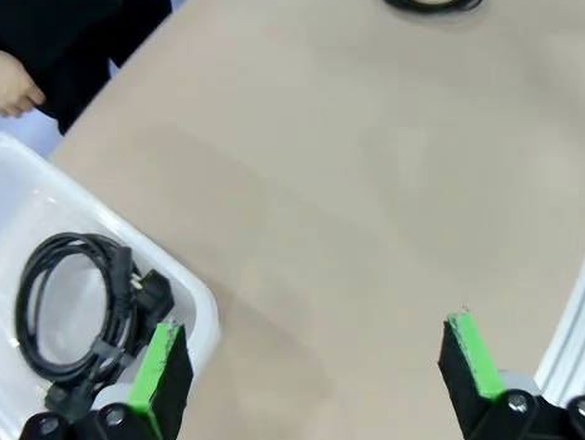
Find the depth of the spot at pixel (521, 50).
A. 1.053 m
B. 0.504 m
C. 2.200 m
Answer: B
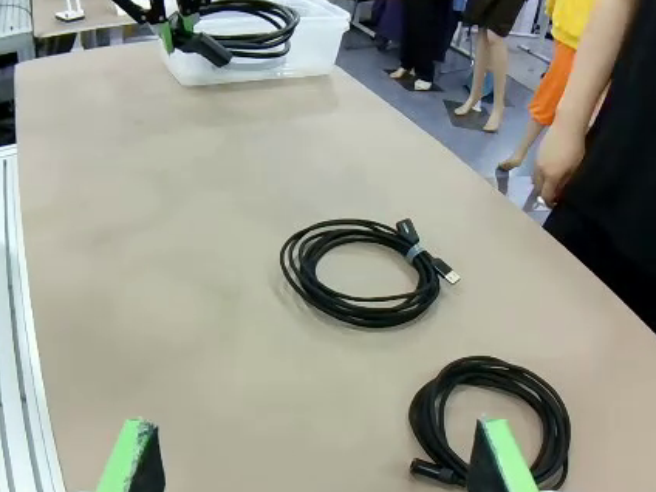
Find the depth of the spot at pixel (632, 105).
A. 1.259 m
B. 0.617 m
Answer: B
